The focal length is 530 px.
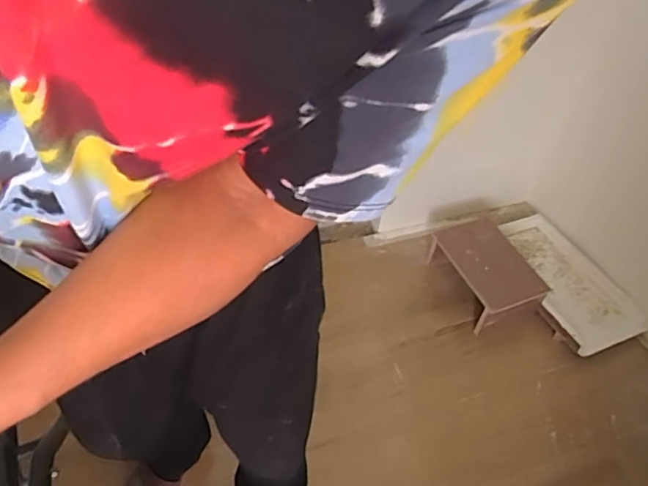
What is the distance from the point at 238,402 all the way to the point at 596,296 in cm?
112.6

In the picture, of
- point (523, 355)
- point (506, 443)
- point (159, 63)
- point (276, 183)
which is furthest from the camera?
point (523, 355)

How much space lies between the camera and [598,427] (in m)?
1.218

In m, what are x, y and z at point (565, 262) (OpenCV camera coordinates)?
(0.651, 0.052, 1.441)

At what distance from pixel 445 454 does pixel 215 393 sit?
792 mm

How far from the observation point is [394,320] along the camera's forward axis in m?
1.404

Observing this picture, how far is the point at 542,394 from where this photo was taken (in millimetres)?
1278

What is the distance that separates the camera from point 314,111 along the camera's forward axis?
0.240 m

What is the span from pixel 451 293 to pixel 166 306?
4.124ft

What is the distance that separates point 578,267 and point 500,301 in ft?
1.087

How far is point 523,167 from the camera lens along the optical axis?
67.38 inches

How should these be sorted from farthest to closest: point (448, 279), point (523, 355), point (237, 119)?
point (448, 279) → point (523, 355) → point (237, 119)

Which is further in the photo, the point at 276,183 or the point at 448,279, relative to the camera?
the point at 448,279

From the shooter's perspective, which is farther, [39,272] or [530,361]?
[530,361]

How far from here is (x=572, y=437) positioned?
1.194 meters

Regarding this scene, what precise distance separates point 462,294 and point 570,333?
0.919 ft

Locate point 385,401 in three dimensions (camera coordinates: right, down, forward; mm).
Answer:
(146, 379, 1278)

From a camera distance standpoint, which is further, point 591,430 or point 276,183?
point 591,430

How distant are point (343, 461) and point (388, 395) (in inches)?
7.27

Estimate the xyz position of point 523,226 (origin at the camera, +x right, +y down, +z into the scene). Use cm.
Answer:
(58.7, -4.8, 157.0)

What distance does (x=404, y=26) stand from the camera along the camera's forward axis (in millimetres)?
198

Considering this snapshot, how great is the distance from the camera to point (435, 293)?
4.652 ft

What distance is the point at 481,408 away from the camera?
127.7 cm
